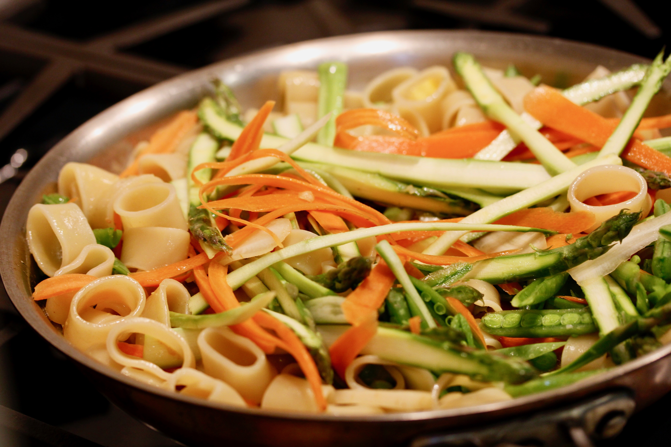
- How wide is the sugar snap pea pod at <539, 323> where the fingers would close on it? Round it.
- 1 cm
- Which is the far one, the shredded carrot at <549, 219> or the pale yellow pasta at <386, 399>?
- the shredded carrot
